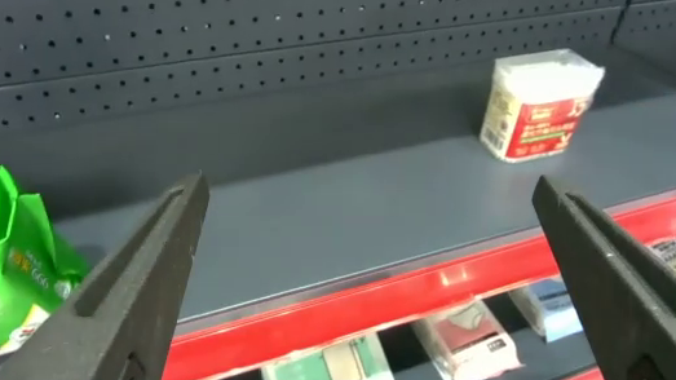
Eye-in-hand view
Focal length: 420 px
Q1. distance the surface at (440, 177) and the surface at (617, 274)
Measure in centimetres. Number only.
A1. 30.3

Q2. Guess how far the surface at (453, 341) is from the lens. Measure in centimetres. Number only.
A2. 65.9

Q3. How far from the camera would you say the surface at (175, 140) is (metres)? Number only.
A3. 0.447

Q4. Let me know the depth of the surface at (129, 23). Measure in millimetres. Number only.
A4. 431

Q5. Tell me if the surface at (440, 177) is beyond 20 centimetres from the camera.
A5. yes

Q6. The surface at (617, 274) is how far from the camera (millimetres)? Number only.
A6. 89

